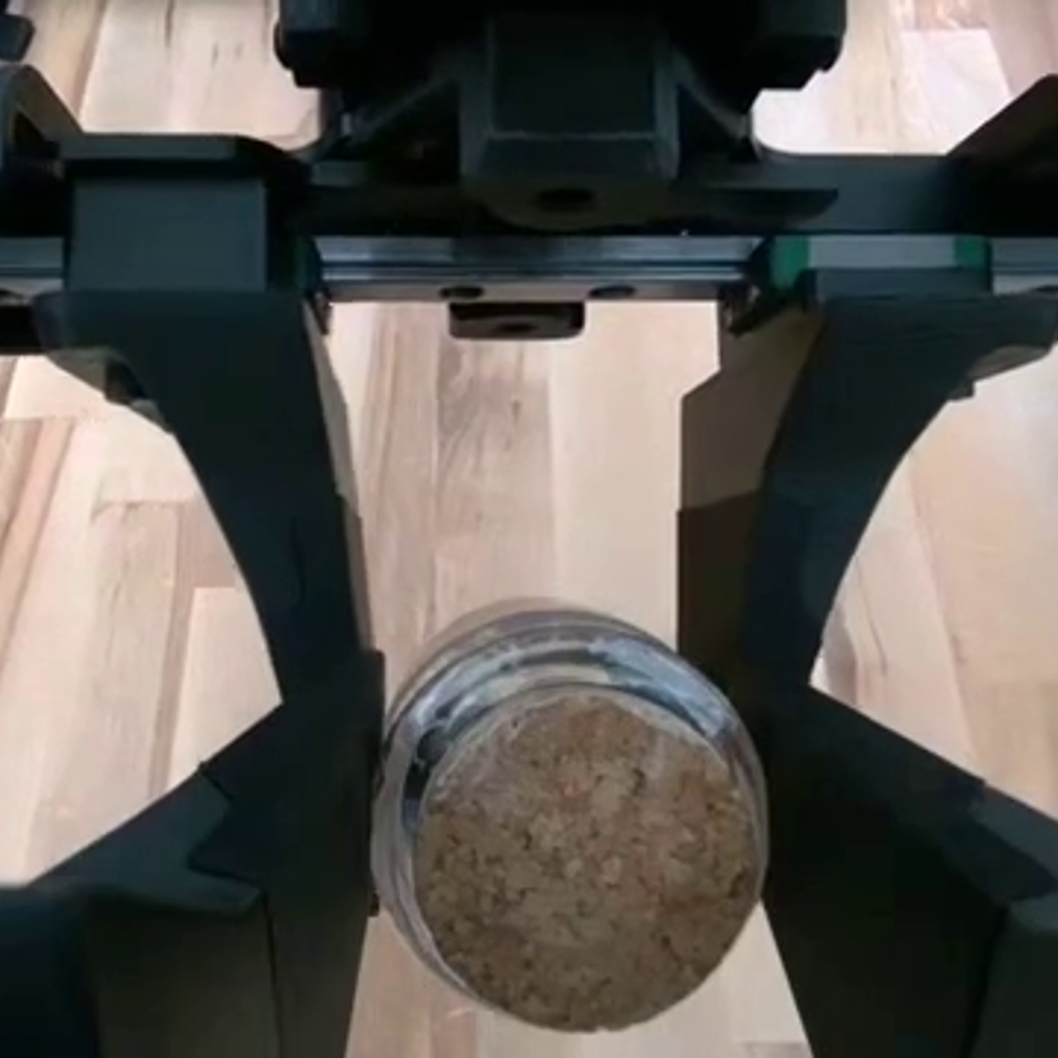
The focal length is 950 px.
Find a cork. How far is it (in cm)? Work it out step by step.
Pixel: (583, 862)
Opposite edges: (435, 773), (728, 949)
Size in the image = √((728 - 435)² + (949 - 773)²) = 342 px
Real size ≈ 3.0 cm
Distance from the camera = focal length × real size / size in the image = 950 × 3.0 / 342 = 8.3 cm
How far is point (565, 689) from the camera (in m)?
0.09
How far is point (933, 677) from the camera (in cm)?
32.5
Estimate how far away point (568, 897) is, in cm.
8.3
